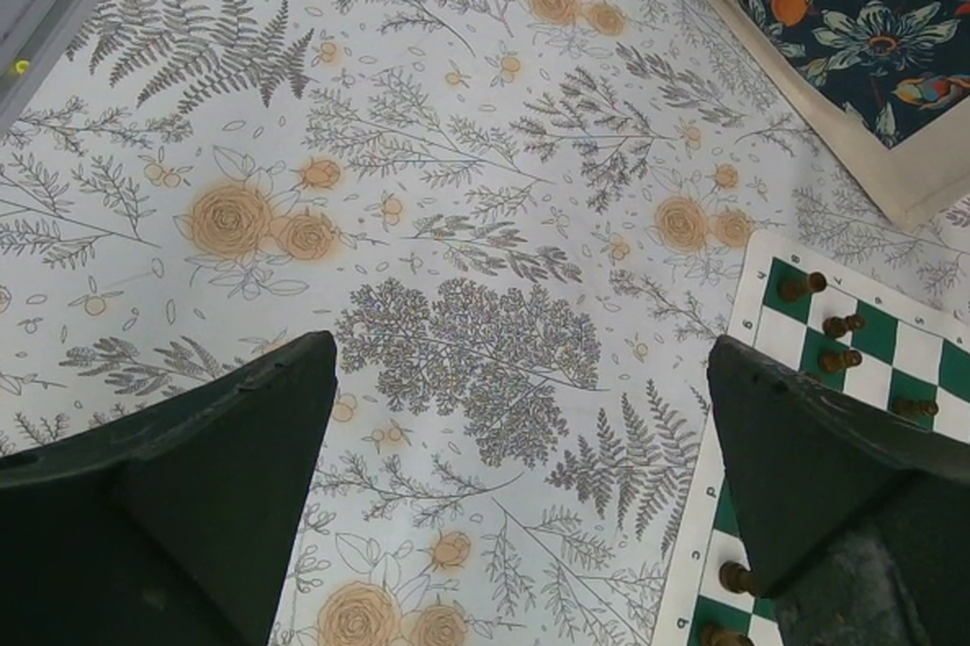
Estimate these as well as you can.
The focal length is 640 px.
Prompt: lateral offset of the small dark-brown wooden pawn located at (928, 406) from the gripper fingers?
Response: Right 26.9 centimeters.

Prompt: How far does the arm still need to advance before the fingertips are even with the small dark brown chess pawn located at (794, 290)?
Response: 18.7 centimeters.

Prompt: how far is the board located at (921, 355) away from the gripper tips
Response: 42.5 centimeters.

